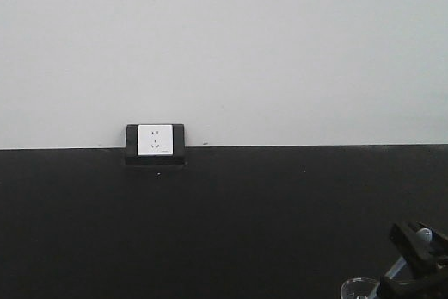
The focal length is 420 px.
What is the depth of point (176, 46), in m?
1.002
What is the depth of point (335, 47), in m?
1.027
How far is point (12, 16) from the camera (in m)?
0.965
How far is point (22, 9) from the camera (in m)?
0.960
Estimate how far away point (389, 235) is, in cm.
46.0
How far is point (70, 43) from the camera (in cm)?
98.6
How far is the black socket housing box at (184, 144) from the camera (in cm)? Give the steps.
Endpoints: (183, 123), (186, 165)
True span ≈ 11.2 cm
Apparent span = sqrt((186 - 183)^2 + (165 - 123)^2) = 42 px
Depth = focal length * true span / apparent span = 420 * 11.2 / 42 = 112.0 cm
